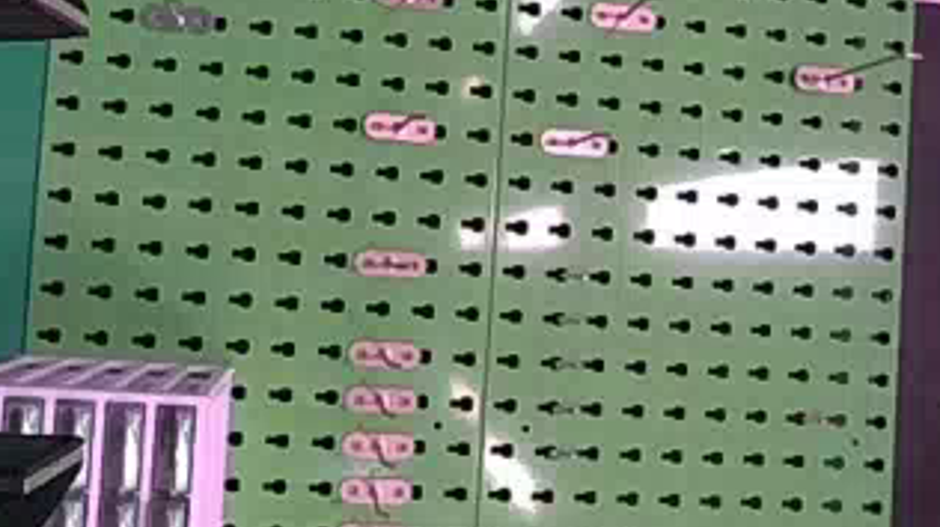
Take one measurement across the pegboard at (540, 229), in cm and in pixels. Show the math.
Actual size ≈ 96.6 cm
Endpoints: (40, 229), (899, 229)
Size in the image = 899 − 40 = 859 px
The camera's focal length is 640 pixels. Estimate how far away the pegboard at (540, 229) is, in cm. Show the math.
Distance from the camera = focal length × actual size ÷ size in the image = 640 × 96.6 ÷ 859 = 72.0 cm
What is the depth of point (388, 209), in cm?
69.6
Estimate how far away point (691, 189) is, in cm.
72.4
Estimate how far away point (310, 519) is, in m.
0.68
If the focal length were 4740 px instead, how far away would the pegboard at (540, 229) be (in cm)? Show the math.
Distance from the camera = focal length × actual size ÷ size in the image = 4740 × 96.6 ÷ 859 = 533.0 cm
